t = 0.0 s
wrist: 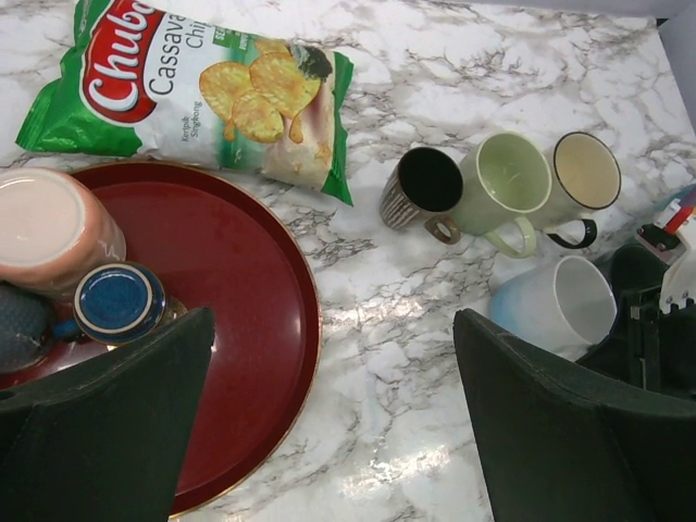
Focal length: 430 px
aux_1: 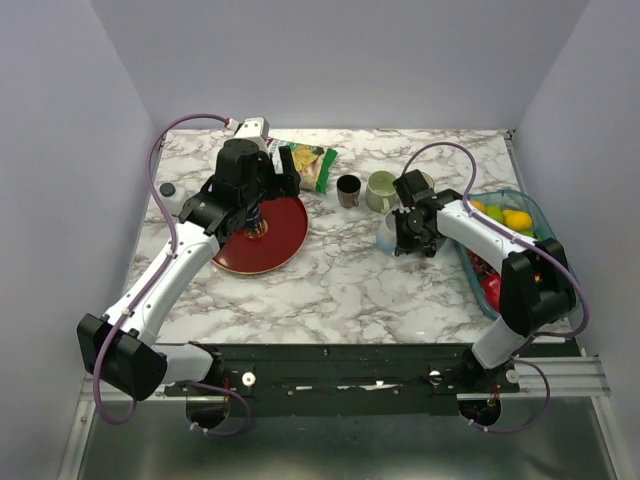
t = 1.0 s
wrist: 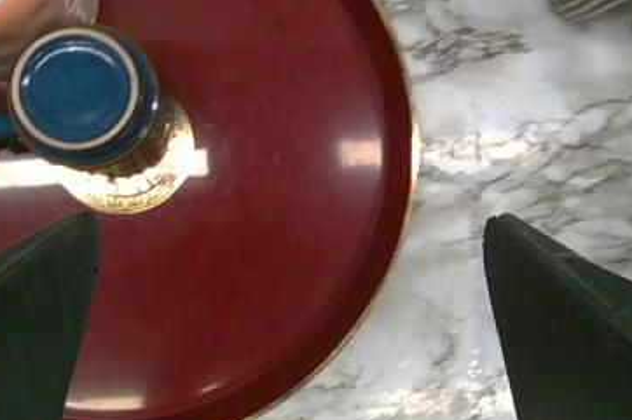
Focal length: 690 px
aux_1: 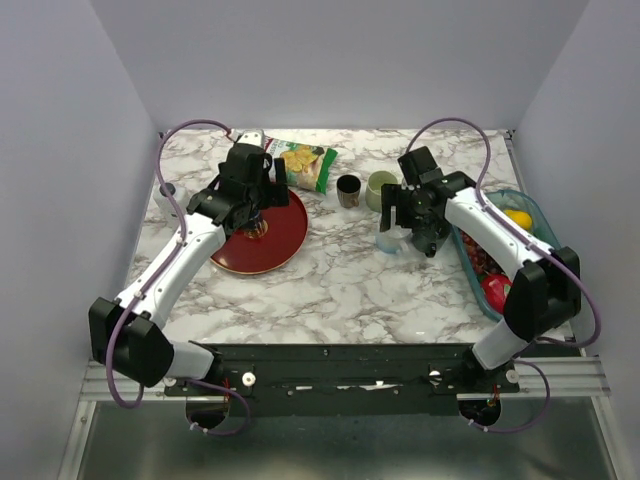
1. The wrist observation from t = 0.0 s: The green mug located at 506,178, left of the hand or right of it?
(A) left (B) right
(B) right
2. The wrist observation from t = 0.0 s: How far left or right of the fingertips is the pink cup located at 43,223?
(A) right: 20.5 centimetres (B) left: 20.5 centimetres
(B) left: 20.5 centimetres
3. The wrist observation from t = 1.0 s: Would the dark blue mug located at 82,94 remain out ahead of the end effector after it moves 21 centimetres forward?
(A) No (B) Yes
(A) No
